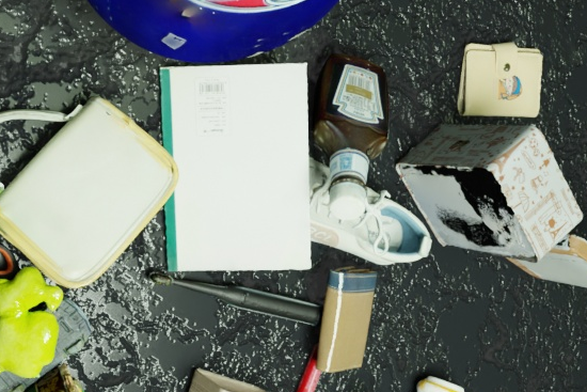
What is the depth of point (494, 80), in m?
1.15
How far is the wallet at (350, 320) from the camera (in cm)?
110.3
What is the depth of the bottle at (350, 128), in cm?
100.7
